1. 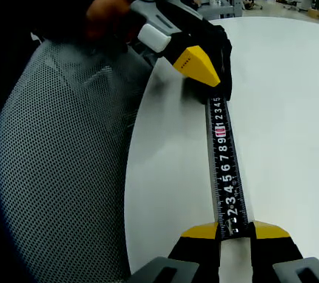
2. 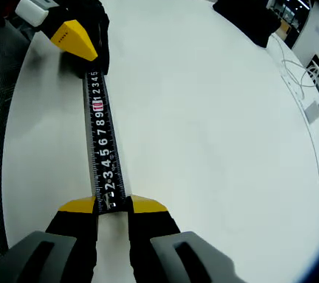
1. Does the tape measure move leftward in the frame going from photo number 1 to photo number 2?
yes
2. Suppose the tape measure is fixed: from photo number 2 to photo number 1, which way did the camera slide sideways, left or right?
left
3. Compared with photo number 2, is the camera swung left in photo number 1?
yes
